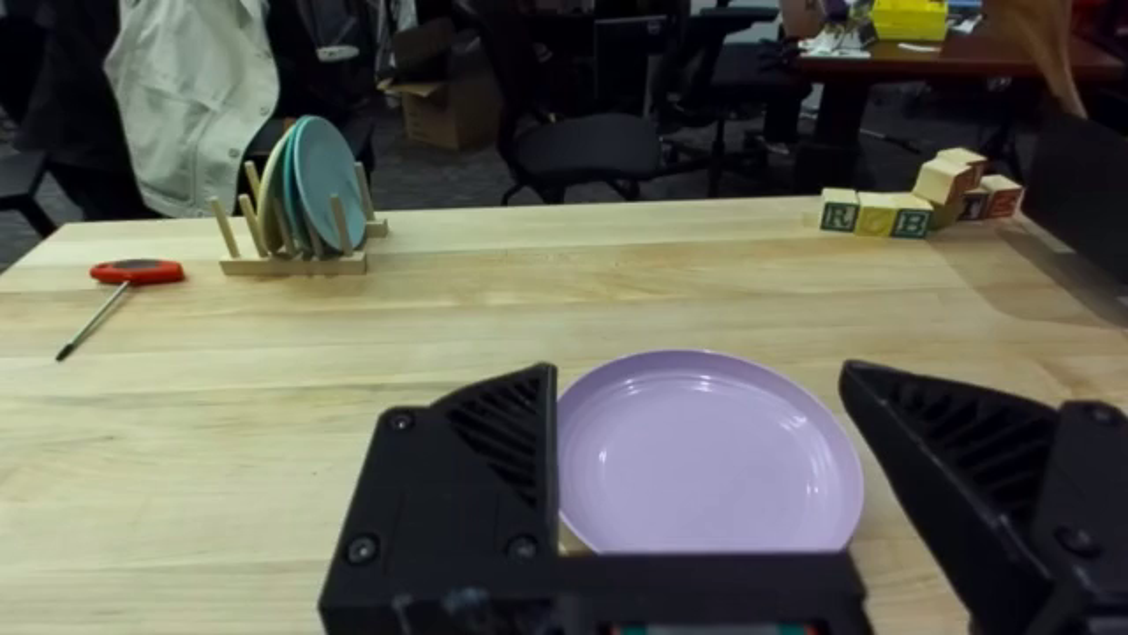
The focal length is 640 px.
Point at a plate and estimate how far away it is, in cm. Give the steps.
Location: (323, 156)
Edges: (314, 116), (340, 250)
Apparent size = √((340 - 314)² + (250 - 116)²) = 136 px
True size ≈ 11.6 cm
Distance = focal length · true size / apparent size = 640 · 11.6 / 136 = 54.6 cm
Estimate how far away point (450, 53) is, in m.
3.01
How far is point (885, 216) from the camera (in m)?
0.58
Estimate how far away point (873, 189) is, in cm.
262.6
